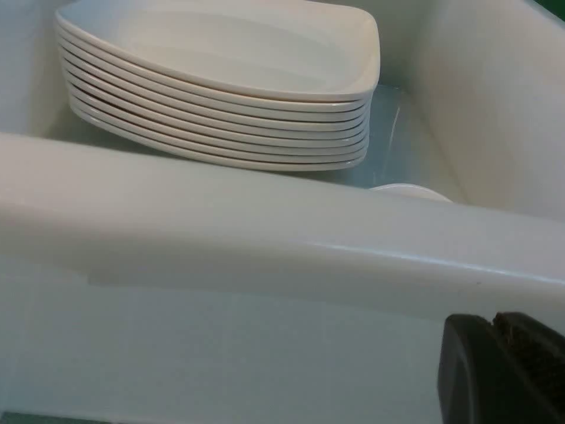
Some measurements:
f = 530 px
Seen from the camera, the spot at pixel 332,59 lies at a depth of 18 in.
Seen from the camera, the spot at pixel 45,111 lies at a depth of 16 in.
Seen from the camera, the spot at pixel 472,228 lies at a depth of 6 in.
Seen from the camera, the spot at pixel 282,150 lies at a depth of 15 in.
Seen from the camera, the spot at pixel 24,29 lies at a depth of 14 in.
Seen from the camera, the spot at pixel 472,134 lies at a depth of 18 in.
